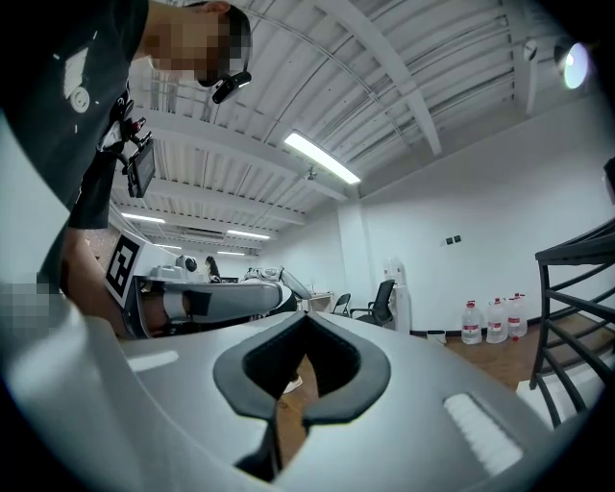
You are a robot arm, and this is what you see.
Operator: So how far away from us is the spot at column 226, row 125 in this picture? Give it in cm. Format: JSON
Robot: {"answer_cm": 146.1}
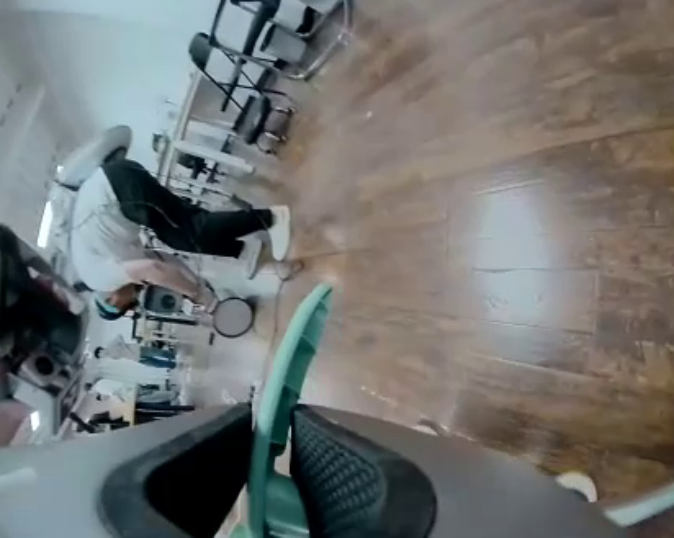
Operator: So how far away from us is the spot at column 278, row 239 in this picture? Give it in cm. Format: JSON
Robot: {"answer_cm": 118.4}
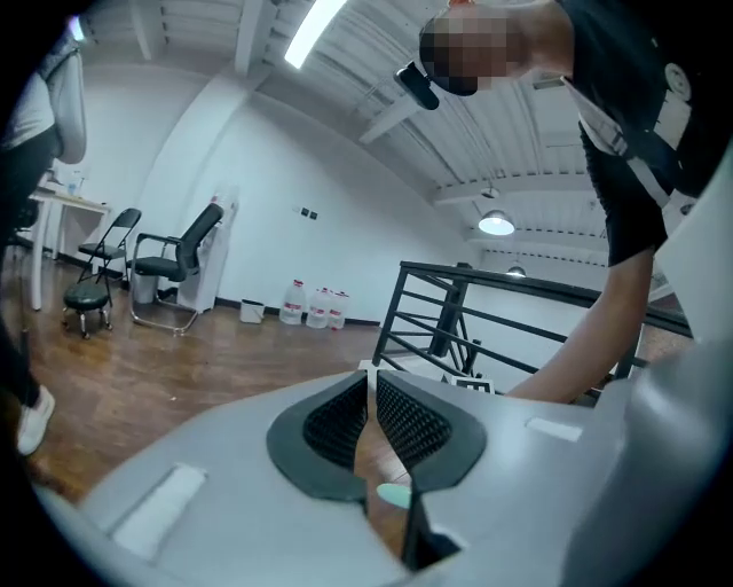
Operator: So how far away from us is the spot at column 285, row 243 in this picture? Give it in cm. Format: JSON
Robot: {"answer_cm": 191.1}
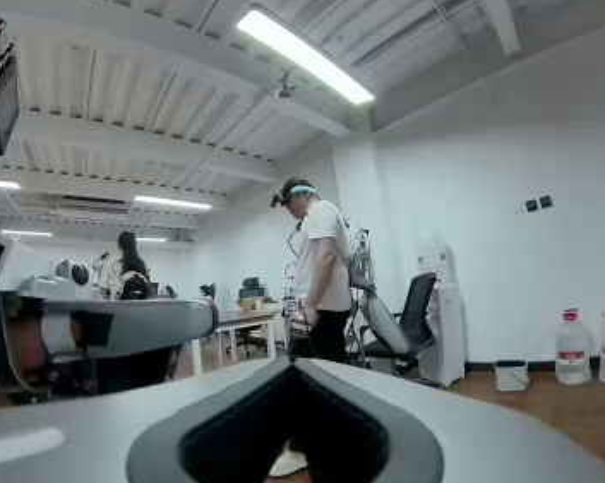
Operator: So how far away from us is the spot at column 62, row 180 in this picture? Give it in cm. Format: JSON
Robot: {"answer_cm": 316.9}
